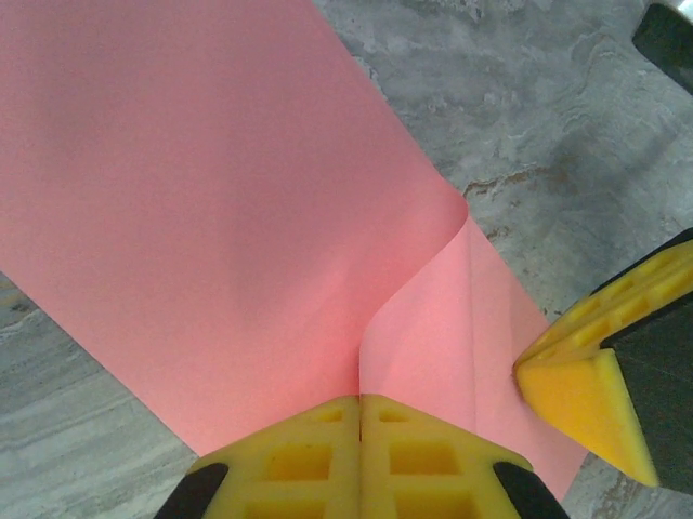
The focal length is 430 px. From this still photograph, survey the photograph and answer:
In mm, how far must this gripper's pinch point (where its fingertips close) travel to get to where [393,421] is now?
17

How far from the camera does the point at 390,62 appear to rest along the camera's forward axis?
0.127 m

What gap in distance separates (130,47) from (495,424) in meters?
0.141

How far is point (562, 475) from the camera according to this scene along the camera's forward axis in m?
0.138

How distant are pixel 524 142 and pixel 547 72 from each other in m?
0.032

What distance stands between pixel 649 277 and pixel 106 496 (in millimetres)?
144

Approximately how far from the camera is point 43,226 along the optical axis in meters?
0.086

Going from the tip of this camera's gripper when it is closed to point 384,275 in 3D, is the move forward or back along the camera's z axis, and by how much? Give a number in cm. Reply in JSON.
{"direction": "forward", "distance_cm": 2.5}

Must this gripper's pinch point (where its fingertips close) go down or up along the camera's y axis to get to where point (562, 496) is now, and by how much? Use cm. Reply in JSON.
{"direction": "down", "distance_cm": 4.3}

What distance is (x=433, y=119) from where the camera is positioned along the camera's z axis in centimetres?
13.1

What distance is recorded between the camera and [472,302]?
130mm

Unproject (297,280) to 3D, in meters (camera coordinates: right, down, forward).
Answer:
(-0.014, 0.005, 0.108)

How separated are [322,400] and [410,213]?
0.058 m

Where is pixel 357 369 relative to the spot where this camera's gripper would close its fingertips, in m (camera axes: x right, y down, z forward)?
(0.000, -0.006, 0.019)

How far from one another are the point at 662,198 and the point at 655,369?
0.387ft

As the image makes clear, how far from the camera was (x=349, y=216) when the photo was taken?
0.116 meters

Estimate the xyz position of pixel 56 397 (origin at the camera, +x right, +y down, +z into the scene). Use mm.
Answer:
(-59, 28, 84)

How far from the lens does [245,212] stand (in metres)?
0.104

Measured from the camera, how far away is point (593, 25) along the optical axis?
17.1 centimetres

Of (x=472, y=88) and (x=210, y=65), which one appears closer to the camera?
(x=210, y=65)

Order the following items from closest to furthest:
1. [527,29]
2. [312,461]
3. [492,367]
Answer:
[312,461] < [492,367] < [527,29]

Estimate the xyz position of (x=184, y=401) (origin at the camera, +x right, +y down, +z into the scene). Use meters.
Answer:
(-0.037, 0.032, 0.094)

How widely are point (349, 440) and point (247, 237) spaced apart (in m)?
0.055

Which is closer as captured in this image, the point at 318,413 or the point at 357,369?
the point at 318,413

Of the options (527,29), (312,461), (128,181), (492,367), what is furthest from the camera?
(527,29)

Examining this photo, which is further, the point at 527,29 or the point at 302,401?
the point at 527,29

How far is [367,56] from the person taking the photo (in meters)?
0.124
